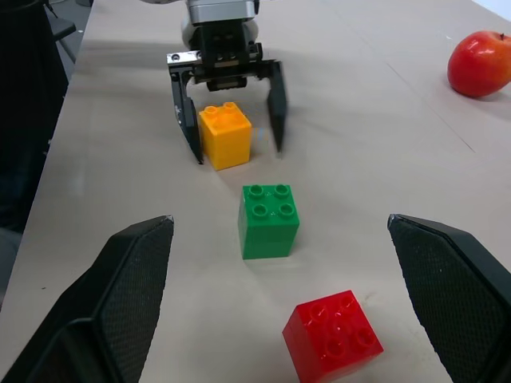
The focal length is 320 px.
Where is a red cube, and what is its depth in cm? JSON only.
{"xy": [331, 336], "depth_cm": 13.6}
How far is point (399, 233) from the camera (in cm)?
9.7
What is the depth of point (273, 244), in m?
0.190
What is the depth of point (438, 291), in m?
0.076
